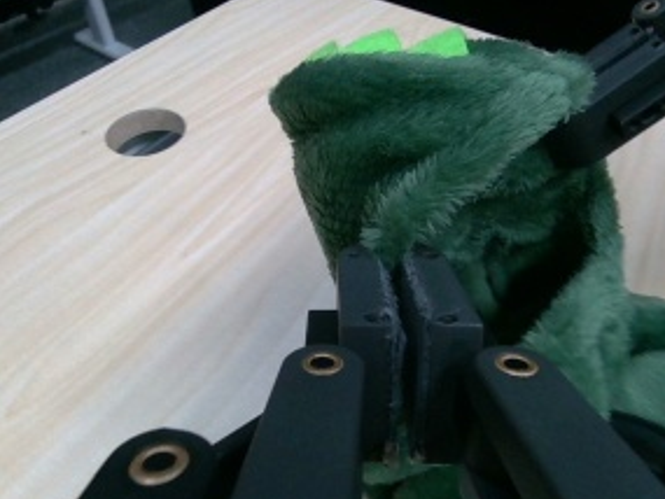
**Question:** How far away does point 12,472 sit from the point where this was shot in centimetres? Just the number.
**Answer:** 19.2

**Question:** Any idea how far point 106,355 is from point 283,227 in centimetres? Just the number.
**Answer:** 10.5

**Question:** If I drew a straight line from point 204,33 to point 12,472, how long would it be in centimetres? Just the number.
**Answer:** 33.6

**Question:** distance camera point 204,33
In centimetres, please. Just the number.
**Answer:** 40.7

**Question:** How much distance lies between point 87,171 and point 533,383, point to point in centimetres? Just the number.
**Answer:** 29.6

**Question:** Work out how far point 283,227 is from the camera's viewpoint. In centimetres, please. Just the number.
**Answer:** 27.2

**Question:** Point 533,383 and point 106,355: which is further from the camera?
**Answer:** point 106,355

